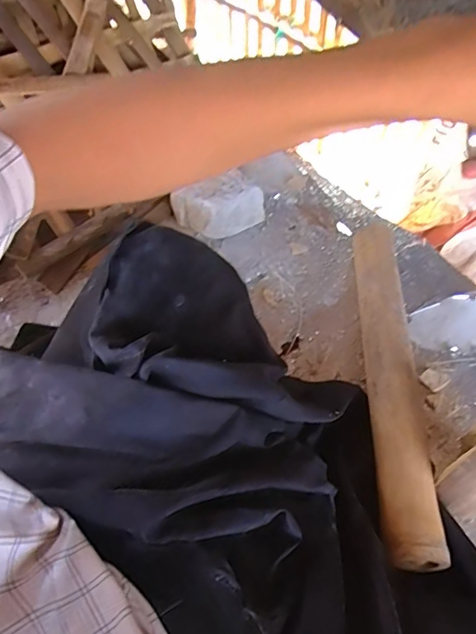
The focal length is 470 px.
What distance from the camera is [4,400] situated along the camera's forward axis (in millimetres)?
546

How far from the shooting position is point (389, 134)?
182.2cm

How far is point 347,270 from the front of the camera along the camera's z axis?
0.84m

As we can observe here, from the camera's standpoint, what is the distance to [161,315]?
1.807 feet

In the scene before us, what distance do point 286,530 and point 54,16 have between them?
3.261 ft

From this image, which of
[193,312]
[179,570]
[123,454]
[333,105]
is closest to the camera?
[333,105]

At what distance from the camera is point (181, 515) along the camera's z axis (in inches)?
16.96

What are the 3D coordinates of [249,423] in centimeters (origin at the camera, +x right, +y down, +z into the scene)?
(1.3, 11.4, 50.8)

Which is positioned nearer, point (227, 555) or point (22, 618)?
point (22, 618)

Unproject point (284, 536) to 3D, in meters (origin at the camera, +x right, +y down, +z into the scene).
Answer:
(0.045, 0.210, 0.455)

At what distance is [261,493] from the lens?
0.46 metres

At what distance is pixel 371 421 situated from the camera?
2.071ft

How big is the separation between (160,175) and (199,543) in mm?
317

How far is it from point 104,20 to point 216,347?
0.72m

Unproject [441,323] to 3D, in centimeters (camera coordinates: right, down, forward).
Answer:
(33.5, 1.0, 78.1)

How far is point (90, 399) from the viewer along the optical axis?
47.6cm

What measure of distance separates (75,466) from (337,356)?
16.99 inches

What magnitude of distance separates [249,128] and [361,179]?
1.77m

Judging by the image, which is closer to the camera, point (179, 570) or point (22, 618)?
point (22, 618)

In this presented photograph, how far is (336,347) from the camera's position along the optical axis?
755mm

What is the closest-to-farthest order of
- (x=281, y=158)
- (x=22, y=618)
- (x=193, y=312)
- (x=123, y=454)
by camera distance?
(x=22, y=618)
(x=123, y=454)
(x=193, y=312)
(x=281, y=158)

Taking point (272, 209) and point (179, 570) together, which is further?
point (272, 209)

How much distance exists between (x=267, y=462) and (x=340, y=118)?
35.4cm
